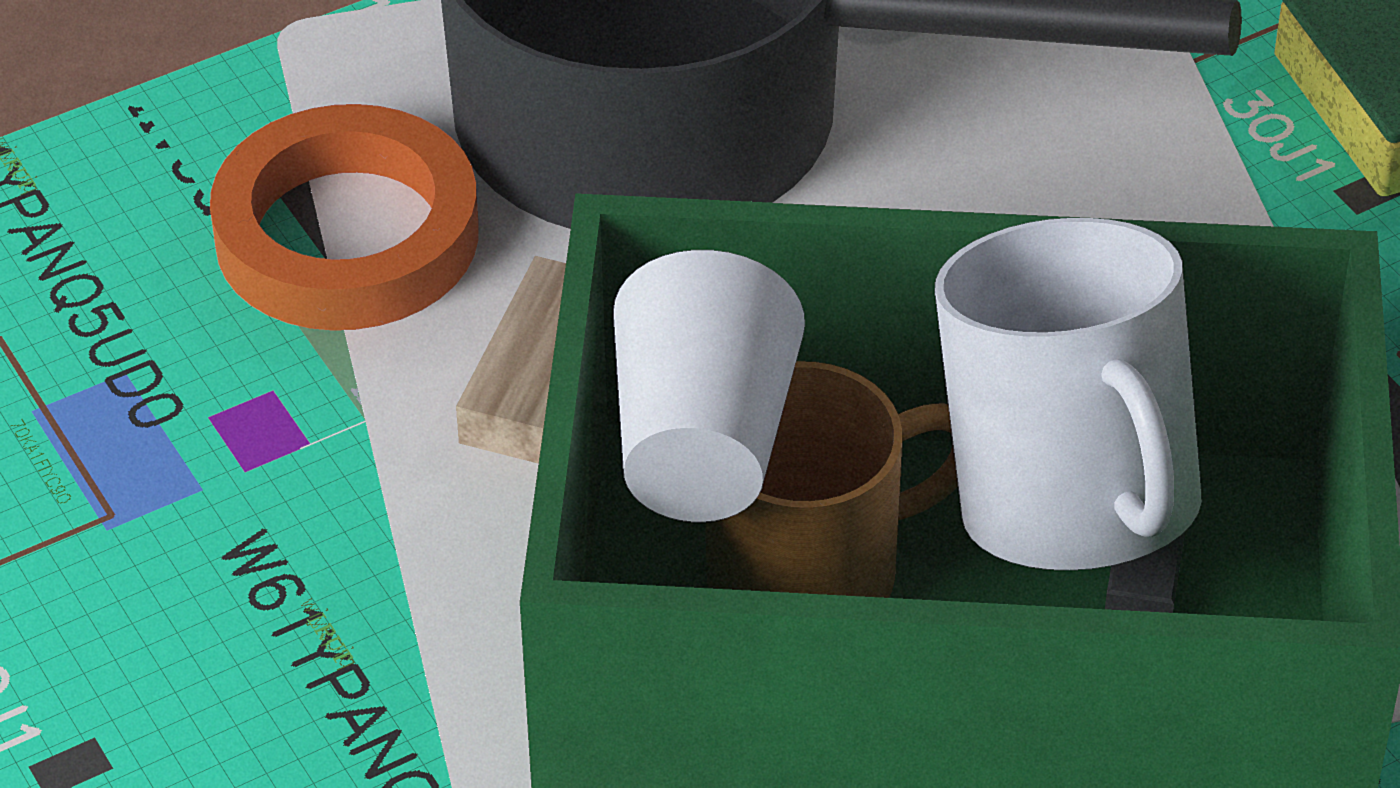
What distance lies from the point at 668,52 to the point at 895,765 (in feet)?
1.399

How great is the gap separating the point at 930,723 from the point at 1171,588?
0.147m

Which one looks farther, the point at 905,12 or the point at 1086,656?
the point at 905,12

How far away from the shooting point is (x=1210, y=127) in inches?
63.32

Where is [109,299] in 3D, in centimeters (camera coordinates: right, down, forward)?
(-24.3, -3.9, 154.3)

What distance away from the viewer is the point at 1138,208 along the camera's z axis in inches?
62.00

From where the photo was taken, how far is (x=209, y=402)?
1503 mm

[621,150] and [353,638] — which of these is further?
[621,150]

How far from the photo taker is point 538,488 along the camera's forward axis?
4.298 ft

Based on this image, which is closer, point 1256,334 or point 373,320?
point 1256,334

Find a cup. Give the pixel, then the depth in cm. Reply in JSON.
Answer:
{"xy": [702, 379], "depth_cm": 131.3}

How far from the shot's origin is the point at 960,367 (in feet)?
4.412

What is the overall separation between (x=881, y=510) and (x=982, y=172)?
0.850 feet

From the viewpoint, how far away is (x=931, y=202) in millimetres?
1578

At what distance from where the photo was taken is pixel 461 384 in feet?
4.947

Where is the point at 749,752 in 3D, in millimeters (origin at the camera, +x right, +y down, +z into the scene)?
(18, 127, 1327)

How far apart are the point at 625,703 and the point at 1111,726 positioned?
17.0 centimetres

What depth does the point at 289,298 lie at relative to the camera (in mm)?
1520
